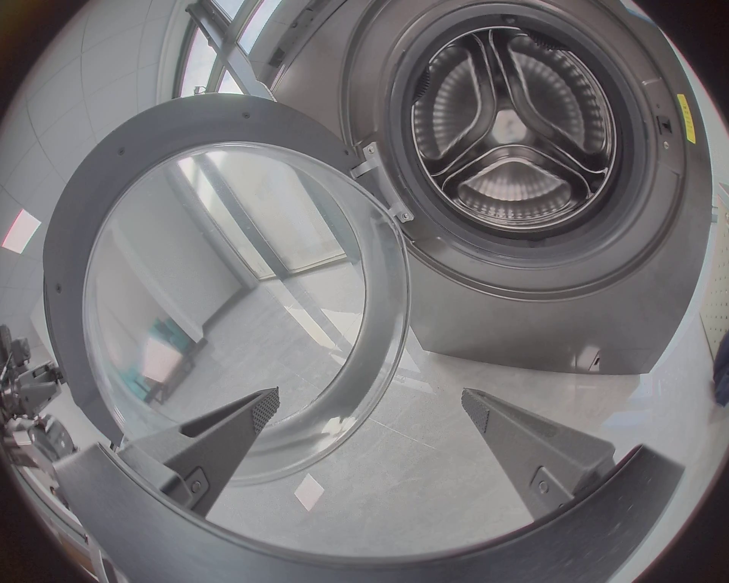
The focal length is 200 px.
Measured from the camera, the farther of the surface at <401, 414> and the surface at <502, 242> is the surface at <401, 414>.
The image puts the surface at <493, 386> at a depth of 38.4 cm.
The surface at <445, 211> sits 27.9 cm from the camera.
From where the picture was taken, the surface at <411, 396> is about 48.5 cm away.
